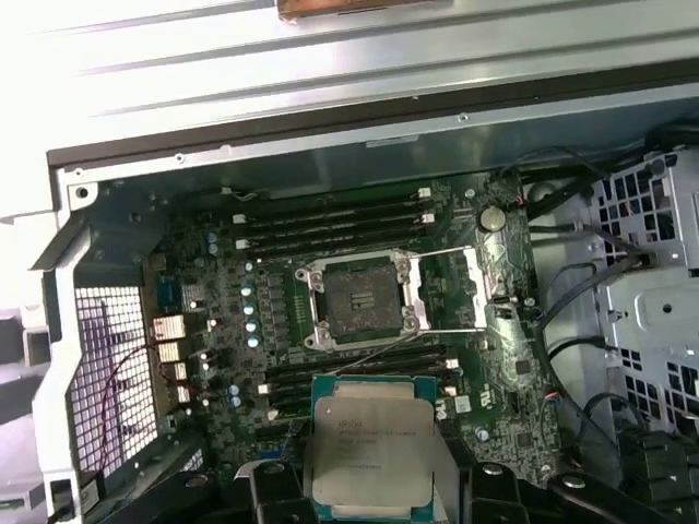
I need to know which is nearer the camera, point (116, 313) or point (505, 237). point (116, 313)
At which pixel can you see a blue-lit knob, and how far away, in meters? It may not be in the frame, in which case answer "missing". missing
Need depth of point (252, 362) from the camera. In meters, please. approximately 0.352 metres
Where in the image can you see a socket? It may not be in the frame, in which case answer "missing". (360, 300)
